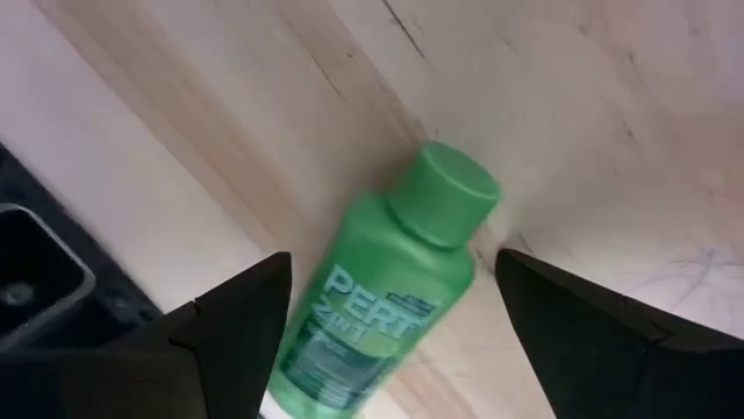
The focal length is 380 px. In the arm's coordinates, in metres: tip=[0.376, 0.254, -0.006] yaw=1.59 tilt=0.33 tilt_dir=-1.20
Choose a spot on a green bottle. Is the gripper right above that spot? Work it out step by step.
Green bottle: pixel (378, 309)
Going straight down, the gripper lands at: (406, 270)
Error right in the image: about -0.002 m
Error up in the image: about 0.005 m (as if seen from straight overhead; perspective puts the point's pixel below the landing spot)
Image right, in the arm's axes = (cos(yaw), sin(yaw)) = (cos(1.59), sin(1.59)) = (-0.019, 1.000)
Image up, in the arm's axes = (-sin(yaw), cos(yaw)) = (-1.000, -0.019)
Move = error right * image right + error up * image up = -0.002 * (-0.019, 1.000) + 0.005 * (-1.000, -0.019) = (-0.005, -0.002) m
Target = tip + move = (0.376, 0.254) + (-0.005, -0.002) = (0.371, 0.252) m
Distance to move = sqrt((-0.005)^2 + (-0.002)^2) = 0.005 m
Lined up (within 0.02 m)? 0.005 < 0.02, so yes
